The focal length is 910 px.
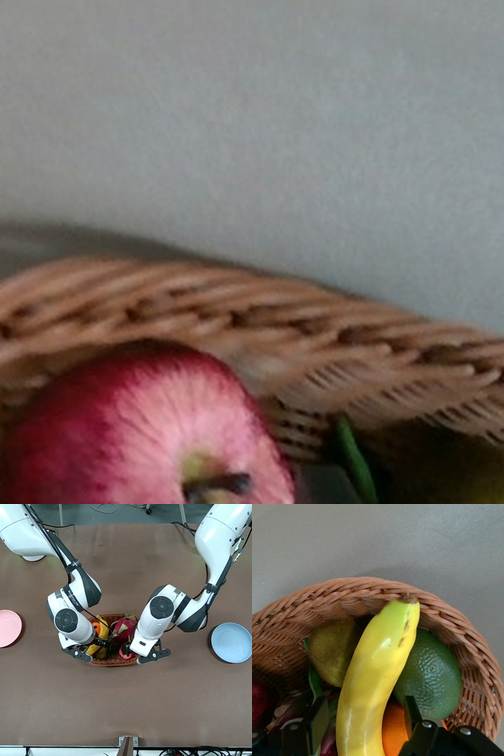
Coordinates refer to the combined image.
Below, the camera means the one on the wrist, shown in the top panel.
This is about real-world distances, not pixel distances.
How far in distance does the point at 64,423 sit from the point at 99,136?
0.096 metres

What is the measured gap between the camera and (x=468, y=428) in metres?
0.279

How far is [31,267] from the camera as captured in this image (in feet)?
0.860

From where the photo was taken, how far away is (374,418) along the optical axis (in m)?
0.287

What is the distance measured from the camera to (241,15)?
27.1 centimetres

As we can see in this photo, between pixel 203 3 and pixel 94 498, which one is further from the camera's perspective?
pixel 203 3

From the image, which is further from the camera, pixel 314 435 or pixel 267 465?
pixel 314 435

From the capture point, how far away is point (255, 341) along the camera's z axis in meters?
0.226

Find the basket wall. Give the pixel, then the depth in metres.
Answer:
(101, 307), 0.209 metres

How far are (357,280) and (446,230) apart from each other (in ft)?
0.113

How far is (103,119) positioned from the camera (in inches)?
10.32

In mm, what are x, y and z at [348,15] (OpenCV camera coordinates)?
(29, -73, 284)

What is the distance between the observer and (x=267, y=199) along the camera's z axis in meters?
0.285

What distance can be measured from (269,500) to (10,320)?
72 millimetres

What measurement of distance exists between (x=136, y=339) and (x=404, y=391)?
8.4cm

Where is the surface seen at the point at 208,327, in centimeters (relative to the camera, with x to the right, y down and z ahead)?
(-1.1, 1.8, 21.9)

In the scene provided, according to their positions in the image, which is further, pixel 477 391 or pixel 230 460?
pixel 477 391

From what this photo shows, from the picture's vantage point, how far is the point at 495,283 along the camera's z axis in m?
0.320
